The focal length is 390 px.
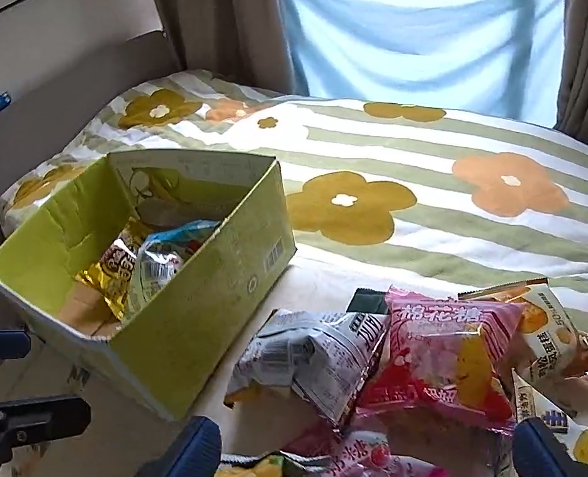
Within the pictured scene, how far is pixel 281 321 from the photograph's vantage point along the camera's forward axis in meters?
0.300

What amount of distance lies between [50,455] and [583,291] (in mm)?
793

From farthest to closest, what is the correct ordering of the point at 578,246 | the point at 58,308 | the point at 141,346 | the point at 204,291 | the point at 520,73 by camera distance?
the point at 520,73
the point at 578,246
the point at 58,308
the point at 204,291
the point at 141,346

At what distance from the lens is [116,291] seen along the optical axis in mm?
430

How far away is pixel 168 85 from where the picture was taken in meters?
1.453

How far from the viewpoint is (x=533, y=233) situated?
0.682 meters

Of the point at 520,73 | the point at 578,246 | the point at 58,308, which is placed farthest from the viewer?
the point at 520,73

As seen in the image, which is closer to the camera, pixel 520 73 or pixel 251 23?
pixel 520 73

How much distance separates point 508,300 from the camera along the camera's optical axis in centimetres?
28.7

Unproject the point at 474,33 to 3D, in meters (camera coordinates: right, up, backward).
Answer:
(0.598, 0.788, -1.159)

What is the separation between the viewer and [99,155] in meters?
1.156

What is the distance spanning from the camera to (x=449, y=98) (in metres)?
1.364

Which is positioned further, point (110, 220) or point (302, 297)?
point (110, 220)

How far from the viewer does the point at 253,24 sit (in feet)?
4.732

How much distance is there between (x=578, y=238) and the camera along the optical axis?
64.9 centimetres

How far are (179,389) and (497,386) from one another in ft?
0.806

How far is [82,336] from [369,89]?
151.6 cm

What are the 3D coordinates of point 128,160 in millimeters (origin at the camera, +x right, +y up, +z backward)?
(-238, 120, -513)

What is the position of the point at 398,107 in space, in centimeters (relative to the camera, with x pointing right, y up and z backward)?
(31.4, 43.4, -117.1)

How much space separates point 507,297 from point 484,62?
1267 millimetres

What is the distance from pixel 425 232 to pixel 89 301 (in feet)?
1.984

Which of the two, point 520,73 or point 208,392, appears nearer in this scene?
point 208,392

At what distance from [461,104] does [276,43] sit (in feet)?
2.563
